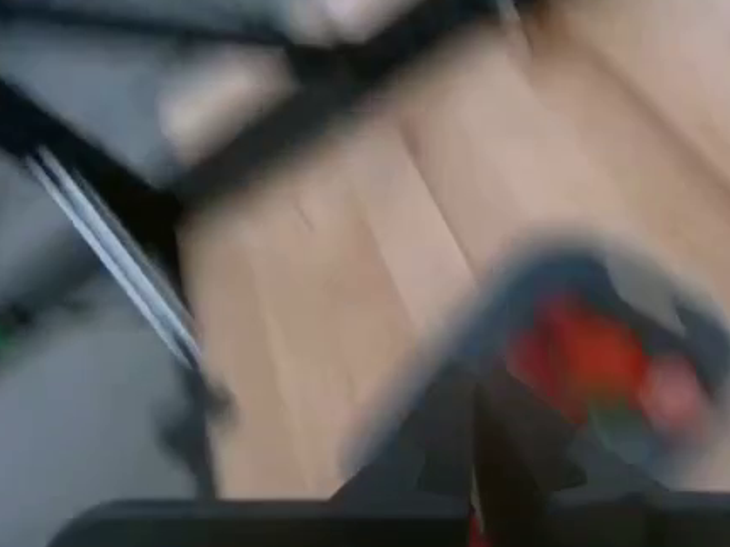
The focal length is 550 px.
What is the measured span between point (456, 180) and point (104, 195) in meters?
0.257

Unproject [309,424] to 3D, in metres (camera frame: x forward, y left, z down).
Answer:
(0.324, 0.032, 0.088)

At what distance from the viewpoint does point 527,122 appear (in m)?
0.340

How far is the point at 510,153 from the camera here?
1.103ft

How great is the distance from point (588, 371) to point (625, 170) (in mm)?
130

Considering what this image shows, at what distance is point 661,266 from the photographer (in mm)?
259

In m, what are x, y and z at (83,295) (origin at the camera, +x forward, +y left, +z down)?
(0.483, 0.233, 0.019)

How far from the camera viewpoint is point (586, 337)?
22.9 centimetres

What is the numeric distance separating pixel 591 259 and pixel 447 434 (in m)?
0.189

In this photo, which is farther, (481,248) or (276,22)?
(276,22)

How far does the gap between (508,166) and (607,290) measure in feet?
0.405

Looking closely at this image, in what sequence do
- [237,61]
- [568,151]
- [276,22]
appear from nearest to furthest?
[568,151] < [276,22] < [237,61]

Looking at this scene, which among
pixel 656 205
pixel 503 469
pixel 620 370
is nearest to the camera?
pixel 503 469

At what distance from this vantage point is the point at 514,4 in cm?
37.2

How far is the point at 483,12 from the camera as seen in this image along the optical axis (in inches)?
15.49

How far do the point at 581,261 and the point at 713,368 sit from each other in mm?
69

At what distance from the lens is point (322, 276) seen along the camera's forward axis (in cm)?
36.9

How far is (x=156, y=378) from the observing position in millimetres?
404

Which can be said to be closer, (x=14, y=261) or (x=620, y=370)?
(x=620, y=370)

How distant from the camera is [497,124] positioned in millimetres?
352

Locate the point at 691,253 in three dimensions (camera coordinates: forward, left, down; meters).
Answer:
(0.254, -0.161, -0.010)

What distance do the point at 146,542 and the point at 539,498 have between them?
0.041 metres
